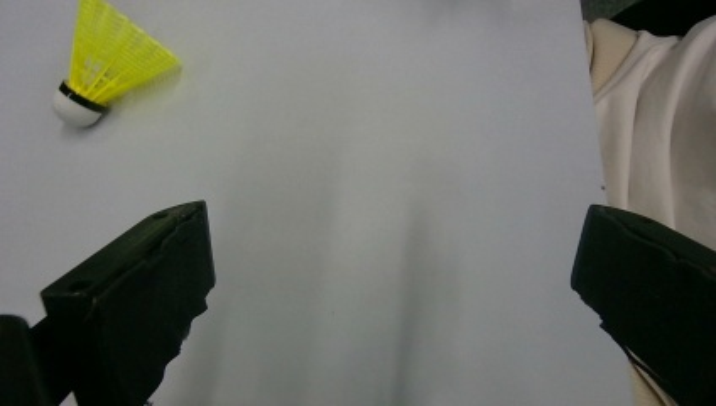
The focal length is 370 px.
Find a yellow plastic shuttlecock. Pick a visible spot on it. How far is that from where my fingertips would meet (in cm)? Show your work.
Where the fingertips would meet: at (389, 227), depth ≈ 11.4 cm
Yellow plastic shuttlecock: at (120, 58), depth ≈ 23.3 cm
Ahead = object depth - fingertip depth = 23.3 - 11.4 = 11.9 cm
Right of the fingertips ≈ -16.2 cm
Down from the fingertips ≈ -10.0 cm
Distance = sqrt(ahead^2 + right^2 + down^2) = sqrt(11.9^2 + (-16.2)^2 + (-10.0)^2) = 22.5 cm
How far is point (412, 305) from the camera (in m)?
0.195
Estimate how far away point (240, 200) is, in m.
0.223
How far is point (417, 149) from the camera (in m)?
0.228
